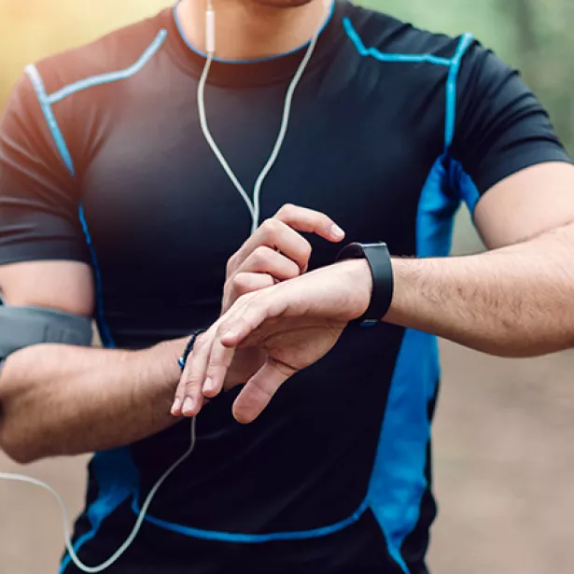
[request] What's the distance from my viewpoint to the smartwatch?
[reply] approx. 41 inches
